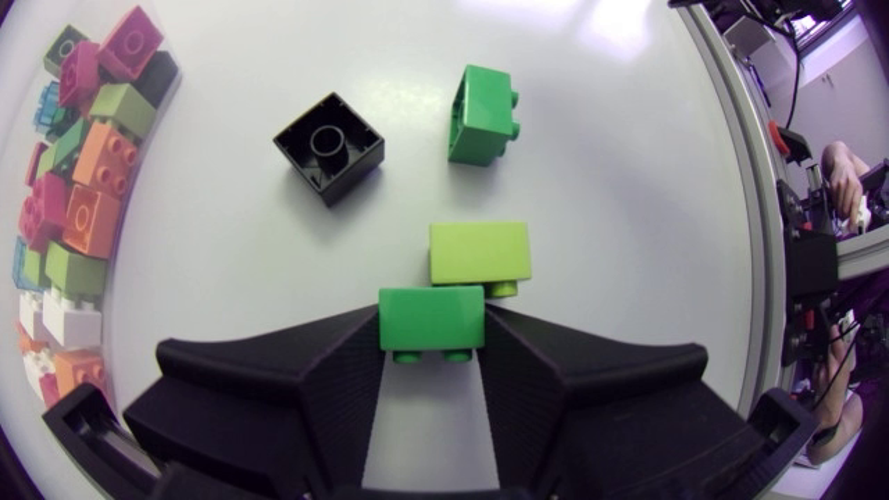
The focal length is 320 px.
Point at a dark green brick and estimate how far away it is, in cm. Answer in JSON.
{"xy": [432, 318], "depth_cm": 8.9}
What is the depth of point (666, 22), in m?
0.217
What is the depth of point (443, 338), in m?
0.088
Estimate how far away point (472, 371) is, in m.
0.120
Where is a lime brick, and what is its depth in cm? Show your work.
Pixel: (479, 250)
Edge pixels: (429, 259), (529, 259)
Size in the image = 529 - 429 = 100 px
Real size ≈ 3.1 cm
Depth = focal length · real size / size in the image = 320 · 3.1 / 100 = 9.9 cm
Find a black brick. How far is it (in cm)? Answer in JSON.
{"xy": [328, 146], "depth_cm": 11.9}
